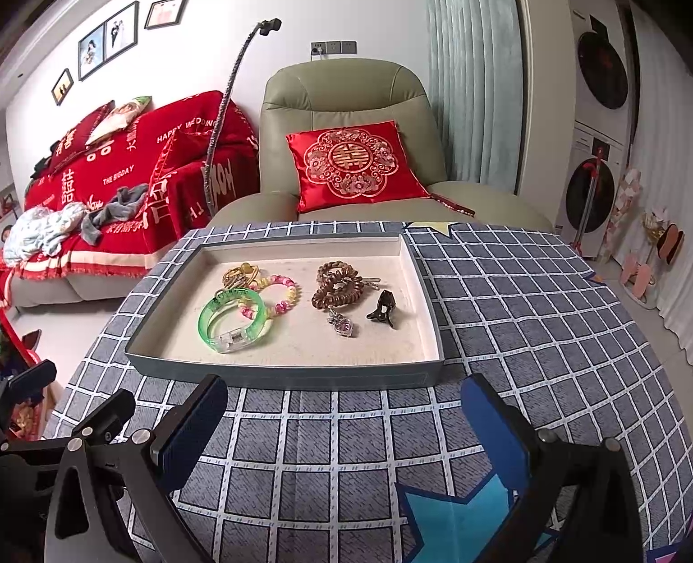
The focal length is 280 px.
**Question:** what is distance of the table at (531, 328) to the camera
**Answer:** Roughly 252 millimetres from the viewpoint.

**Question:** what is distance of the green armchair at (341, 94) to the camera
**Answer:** Roughly 960 millimetres from the viewpoint.

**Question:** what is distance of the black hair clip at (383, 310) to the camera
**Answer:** Roughly 271 millimetres from the viewpoint.

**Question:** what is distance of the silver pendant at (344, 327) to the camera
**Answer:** Roughly 260 millimetres from the viewpoint.

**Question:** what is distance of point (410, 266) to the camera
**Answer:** Roughly 313 millimetres from the viewpoint.

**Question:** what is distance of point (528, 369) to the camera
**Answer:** Roughly 210 millimetres from the viewpoint.

